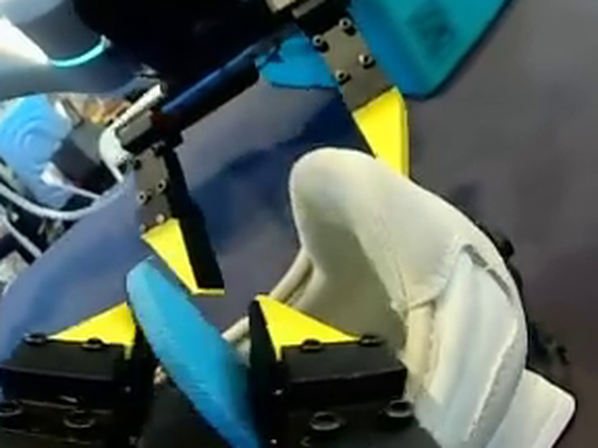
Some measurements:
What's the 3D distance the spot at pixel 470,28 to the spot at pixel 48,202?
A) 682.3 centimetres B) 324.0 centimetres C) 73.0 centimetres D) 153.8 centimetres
B

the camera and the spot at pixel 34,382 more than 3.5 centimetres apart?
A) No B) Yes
B

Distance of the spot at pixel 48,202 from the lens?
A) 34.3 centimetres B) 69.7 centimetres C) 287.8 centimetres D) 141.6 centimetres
C

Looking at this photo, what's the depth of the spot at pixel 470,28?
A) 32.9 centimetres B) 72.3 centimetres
A

